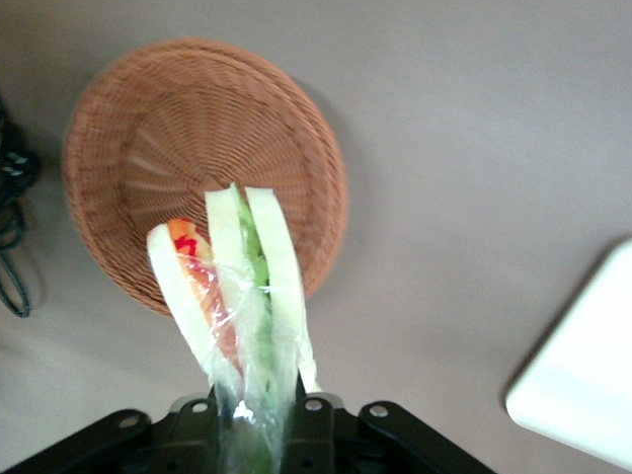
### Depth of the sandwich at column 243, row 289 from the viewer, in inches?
Depth: 5.2 in.

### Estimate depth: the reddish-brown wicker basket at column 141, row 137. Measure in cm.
42.7 cm from the camera.

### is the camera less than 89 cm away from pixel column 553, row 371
Yes

